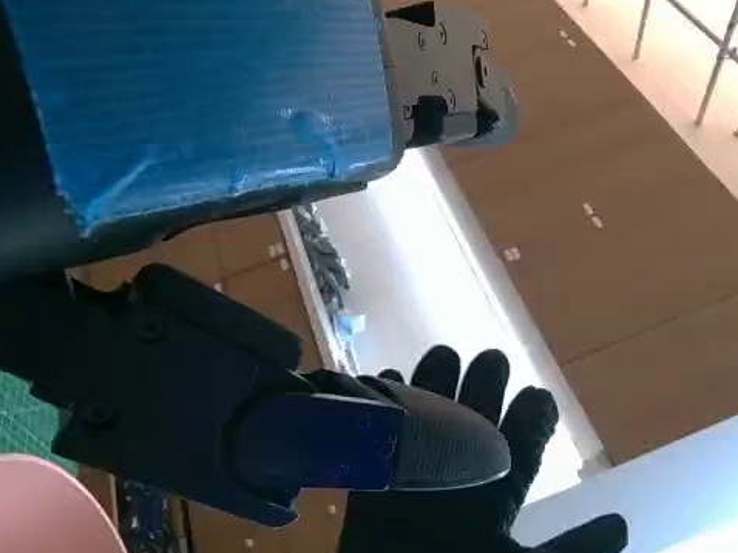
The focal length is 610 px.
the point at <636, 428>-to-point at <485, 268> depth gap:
1.7 ft.
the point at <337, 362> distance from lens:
7.2 ft.
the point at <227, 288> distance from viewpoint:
7.7 ft.
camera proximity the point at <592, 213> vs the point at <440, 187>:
The point at <592, 213>.
